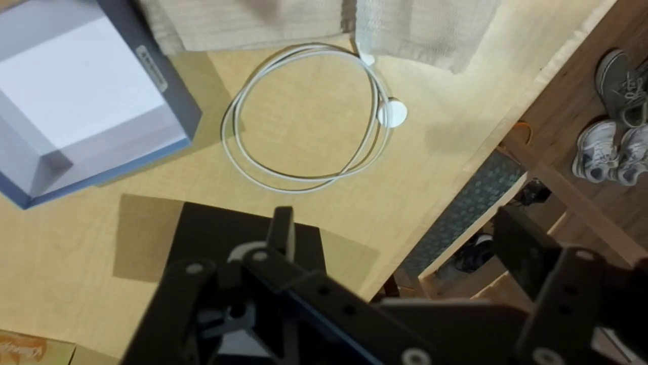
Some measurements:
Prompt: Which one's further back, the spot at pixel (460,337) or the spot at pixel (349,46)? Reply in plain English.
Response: Of the spot at pixel (460,337) and the spot at pixel (349,46), the one sitting further away is the spot at pixel (349,46).

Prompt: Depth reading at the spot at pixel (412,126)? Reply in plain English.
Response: The spot at pixel (412,126) lies at roughly 0.372 meters from the camera.

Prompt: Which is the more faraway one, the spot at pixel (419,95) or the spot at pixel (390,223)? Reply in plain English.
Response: Between the spot at pixel (419,95) and the spot at pixel (390,223), the more distant from the lens is the spot at pixel (390,223).

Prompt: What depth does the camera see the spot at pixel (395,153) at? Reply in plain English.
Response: The spot at pixel (395,153) lies at roughly 0.388 meters from the camera.

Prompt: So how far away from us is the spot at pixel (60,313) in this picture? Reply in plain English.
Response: In camera coordinates, the spot at pixel (60,313) has a depth of 0.463 meters.

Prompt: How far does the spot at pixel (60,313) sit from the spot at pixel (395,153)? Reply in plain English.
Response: Taking depth into account, the spot at pixel (395,153) and the spot at pixel (60,313) are 0.454 meters apart.

